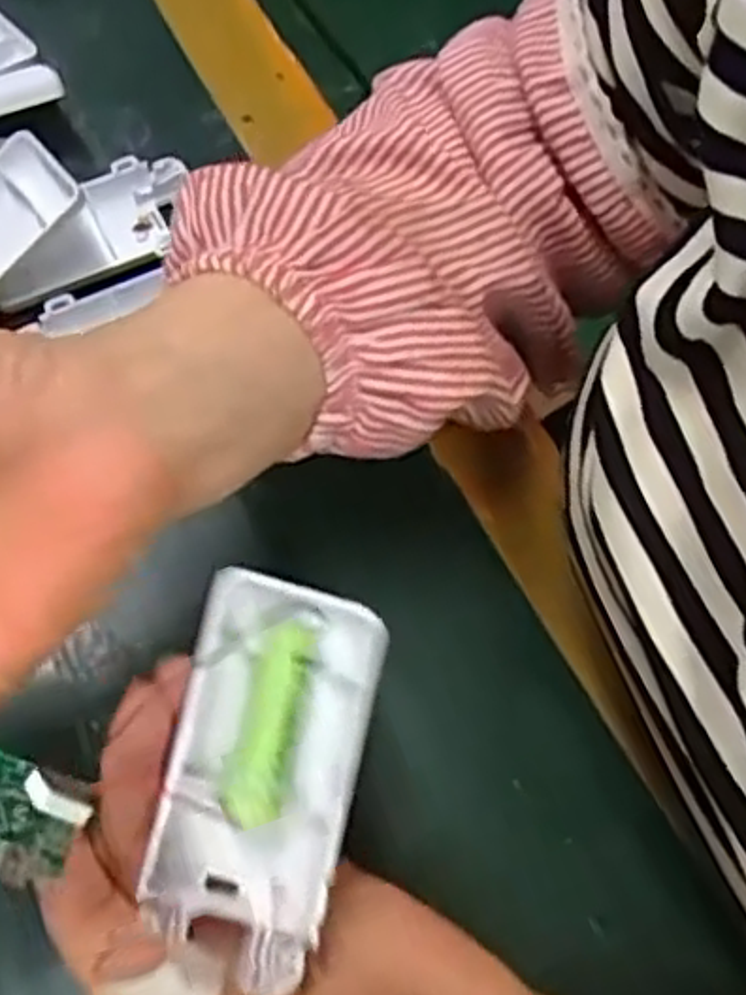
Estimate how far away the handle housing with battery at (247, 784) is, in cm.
26.3
